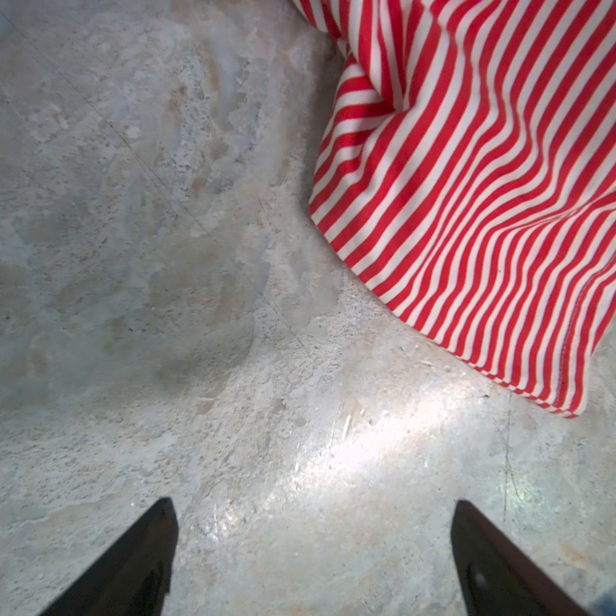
<question>Camera-to-striped cloth at (531,133) range, in m? Roughly is fine. Reply in plain English.</question>
<answer>Measured from the camera, the striped cloth at (531,133) is 0.17 m away.</answer>
<question>Which side of the fingers is the striped cloth at (531,133) on, and how far over, in m? Roughly is fine. Reply in plain English.</question>
<answer>With respect to the gripper tips, the lateral displacement of the striped cloth at (531,133) is 0.11 m right.</answer>
